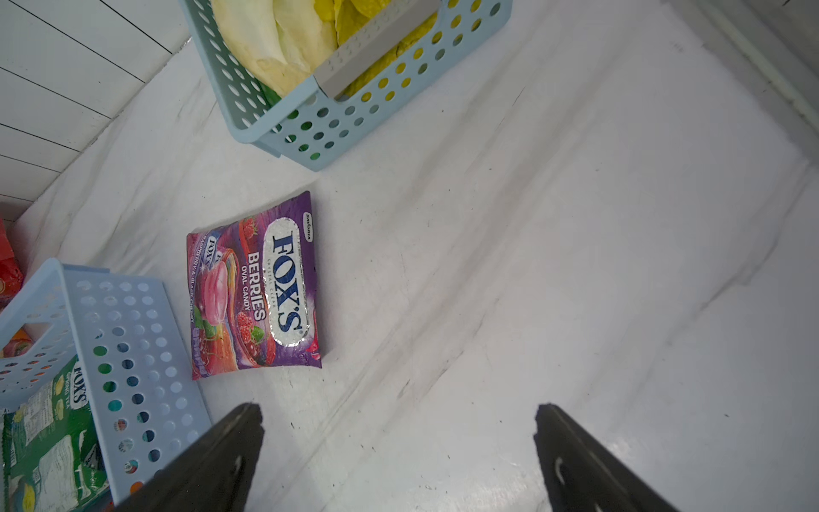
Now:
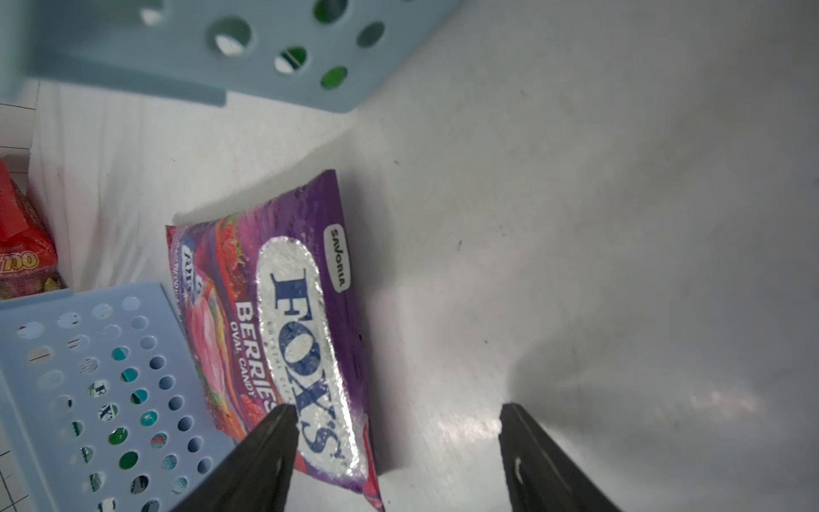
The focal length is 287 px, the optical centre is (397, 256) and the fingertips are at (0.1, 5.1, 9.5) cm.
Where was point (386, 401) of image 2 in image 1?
[325, 307]
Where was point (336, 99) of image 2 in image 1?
[315, 164]
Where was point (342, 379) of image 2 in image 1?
[305, 282]
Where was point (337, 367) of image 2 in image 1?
[303, 275]
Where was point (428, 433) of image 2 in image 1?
[346, 319]
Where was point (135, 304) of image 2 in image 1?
[145, 287]
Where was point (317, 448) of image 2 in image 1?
[286, 328]
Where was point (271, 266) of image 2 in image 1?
[274, 232]
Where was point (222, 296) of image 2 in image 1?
[238, 254]
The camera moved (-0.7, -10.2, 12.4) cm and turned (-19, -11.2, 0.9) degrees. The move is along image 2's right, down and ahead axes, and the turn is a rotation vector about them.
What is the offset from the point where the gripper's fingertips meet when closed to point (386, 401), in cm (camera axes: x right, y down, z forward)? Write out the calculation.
In image 1: (325, 307)
Lens distortion: small
Corrected for the turn = (325, 307) rotated by (19, 11.2, -0.9) degrees = (383, 211)
Parallax in y = 211 - 401 = -190 px
Pixels from centre = 211 - 256 = -45 px
Depth = (focal length · move down - pixels from centre · move ahead) / parallax = (287 · (-10.2) - (-45) · 12.4) / (-190) = (-2927.4 - (-558)) / (-190) = -2369.4 / (-190) = 12.5 cm
Right of the camera ≈ -0.5 cm
Down from the camera ≈ 5.9 cm
From the fingertips = (right, down, depth) - fingertips = (-0.5, 5.9, 12.5) - (0.1, 5.1, 9.5) = (-0.6, 0.8, 3.0) cm
Is that point where the fingertips would close? no
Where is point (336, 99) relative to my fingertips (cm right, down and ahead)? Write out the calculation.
In image 1: (315, 164)
Lens distortion: small, but non-square pixels can throw off triangulation
Depth ≈ 9.5 cm
Right of the camera ≈ -2.0 cm
Down from the camera ≈ -4.8 cm
From the fingertips = (right, down, depth) - fingertips = (-2.0, -4.8, 9.5) - (0.1, 5.1, 9.5) = (-2.1, -9.9, 0.0) cm
Is that point where the fingertips would close? no
